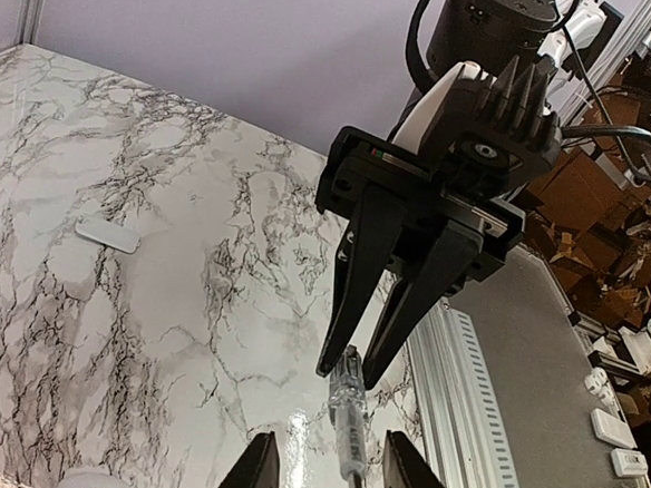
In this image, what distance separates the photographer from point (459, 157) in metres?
0.12

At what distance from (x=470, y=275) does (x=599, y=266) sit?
10.114ft

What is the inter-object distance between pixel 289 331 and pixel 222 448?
0.13 m

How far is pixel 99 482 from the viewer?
158mm

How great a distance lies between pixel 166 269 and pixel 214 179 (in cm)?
16.2

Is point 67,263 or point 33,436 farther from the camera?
point 67,263

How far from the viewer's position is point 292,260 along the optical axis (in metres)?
0.41

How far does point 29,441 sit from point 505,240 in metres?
0.30

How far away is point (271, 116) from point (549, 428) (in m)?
0.65

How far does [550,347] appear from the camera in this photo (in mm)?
556

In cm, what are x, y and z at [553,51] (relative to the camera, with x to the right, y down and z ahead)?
(19.5, -16.7, 25.4)

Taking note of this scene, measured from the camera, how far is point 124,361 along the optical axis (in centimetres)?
23.4

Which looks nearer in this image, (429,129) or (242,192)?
(429,129)

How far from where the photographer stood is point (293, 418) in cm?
26.9

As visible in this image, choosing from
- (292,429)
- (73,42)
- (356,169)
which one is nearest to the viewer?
(356,169)

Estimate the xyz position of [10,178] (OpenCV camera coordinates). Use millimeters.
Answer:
(-312, -67, 280)

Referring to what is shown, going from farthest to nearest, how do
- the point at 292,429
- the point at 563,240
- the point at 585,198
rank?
the point at 585,198 → the point at 563,240 → the point at 292,429

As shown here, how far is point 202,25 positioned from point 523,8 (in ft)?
1.78

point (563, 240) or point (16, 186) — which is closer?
point (16, 186)

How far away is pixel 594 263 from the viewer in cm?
241.8

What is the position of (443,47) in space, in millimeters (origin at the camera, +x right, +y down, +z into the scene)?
(61, -103, 172)

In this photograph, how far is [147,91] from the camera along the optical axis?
0.52m

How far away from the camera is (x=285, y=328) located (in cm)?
33.2
